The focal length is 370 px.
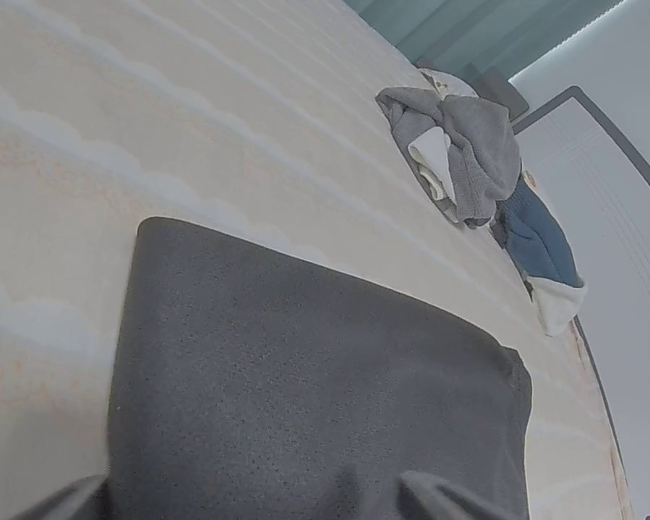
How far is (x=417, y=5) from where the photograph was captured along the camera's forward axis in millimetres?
1374

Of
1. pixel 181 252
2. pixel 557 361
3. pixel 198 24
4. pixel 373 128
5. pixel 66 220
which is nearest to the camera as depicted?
pixel 66 220

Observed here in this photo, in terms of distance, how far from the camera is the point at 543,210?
0.66 m

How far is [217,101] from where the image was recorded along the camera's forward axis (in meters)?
0.22

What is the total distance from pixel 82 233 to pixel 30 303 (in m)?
0.03

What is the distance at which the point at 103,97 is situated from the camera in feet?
0.49

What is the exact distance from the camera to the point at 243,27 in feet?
1.04

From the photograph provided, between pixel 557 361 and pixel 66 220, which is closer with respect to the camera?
pixel 66 220

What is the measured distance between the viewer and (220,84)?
0.23 metres

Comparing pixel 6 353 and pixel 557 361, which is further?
pixel 557 361

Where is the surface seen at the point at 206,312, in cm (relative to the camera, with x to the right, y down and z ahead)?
(-4.1, 1.8, 12.4)

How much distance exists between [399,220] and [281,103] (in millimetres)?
138

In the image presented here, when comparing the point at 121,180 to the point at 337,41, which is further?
the point at 337,41

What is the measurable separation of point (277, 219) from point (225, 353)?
0.09 metres

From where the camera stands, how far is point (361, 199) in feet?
0.96

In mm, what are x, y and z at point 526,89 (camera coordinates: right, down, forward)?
(911, -758, 1548)

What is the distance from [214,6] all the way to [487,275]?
17.15 inches

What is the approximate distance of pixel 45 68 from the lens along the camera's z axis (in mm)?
132

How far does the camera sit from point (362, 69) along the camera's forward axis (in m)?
0.58

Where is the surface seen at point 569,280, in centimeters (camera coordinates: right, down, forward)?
(44.6, 2.8, 63.7)

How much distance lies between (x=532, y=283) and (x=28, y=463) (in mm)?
754

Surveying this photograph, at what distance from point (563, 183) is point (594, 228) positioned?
0.21m

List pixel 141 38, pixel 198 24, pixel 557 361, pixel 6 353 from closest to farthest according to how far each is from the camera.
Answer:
pixel 6 353 < pixel 141 38 < pixel 198 24 < pixel 557 361
